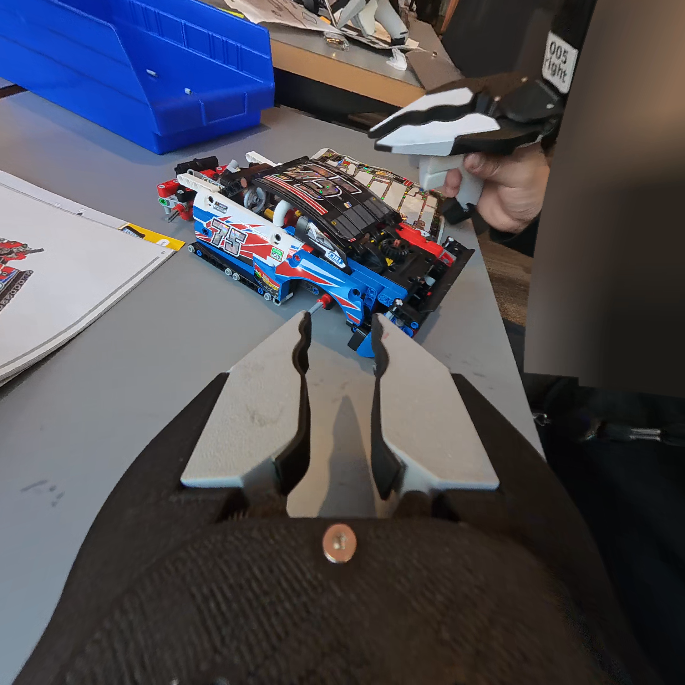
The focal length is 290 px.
### How far does the camera sit from the point at 483,281?
a. 49.2 centimetres
b. 19.6 centimetres
c. 31.1 centimetres
d. 12.4 centimetres
c

### Depth-wise, the point at 140,65 or the point at 108,238: which comes first?
a. the point at 140,65
b. the point at 108,238
b

### Is the point at 308,236 or the point at 218,421 the nearer one?
a. the point at 218,421
b. the point at 308,236
a

